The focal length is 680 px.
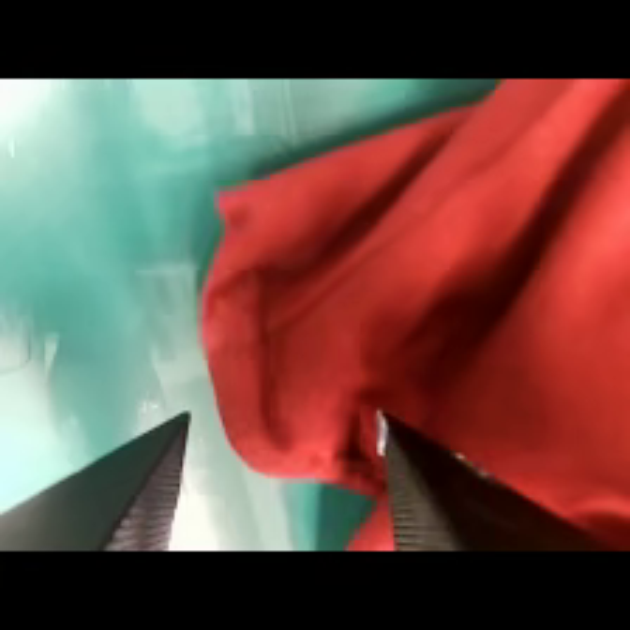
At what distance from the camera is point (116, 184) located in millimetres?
155

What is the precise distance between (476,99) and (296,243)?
5.7 centimetres

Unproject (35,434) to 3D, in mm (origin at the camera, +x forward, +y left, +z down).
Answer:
(182, 70, 29)

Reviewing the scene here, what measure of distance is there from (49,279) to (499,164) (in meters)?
0.11

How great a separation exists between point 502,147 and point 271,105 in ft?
0.19

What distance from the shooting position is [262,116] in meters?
0.16

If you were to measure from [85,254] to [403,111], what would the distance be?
0.275 feet

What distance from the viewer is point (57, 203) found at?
0.15 metres

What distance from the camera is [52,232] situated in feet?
0.51

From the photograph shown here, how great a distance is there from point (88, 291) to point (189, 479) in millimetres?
69

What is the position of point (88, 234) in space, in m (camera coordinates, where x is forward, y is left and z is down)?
(0.159, 0.048, -0.021)

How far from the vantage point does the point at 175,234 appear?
164 millimetres

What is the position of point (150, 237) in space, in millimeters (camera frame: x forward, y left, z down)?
(163, 35, -21)

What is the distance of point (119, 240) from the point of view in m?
0.16

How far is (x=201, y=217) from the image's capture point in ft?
0.54

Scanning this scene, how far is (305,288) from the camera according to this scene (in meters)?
0.17

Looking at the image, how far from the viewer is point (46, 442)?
18.4cm

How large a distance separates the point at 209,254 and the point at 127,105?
40 millimetres
